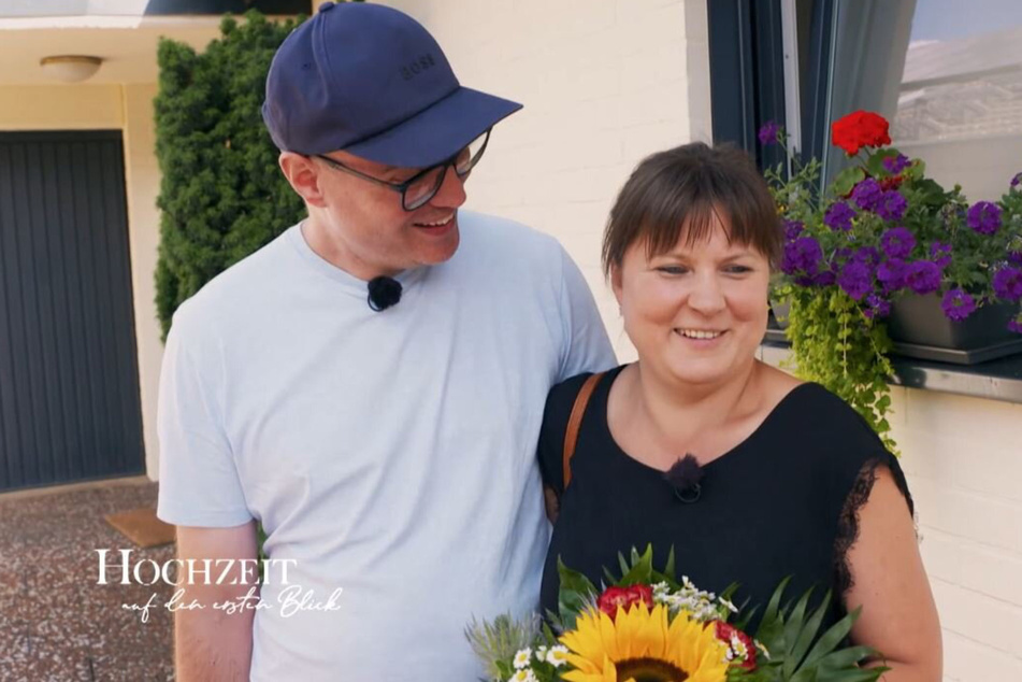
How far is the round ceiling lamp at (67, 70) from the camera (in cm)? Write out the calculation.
Edges: (40, 65), (101, 65)
Physical size ≈ 37.6 cm
Apparent size = 101 − 40 = 61 px
Focal length ≈ 1130 px
Distance = focal length × physical size / apparent size = 1130 × 37.6 / 61 = 696.5 cm
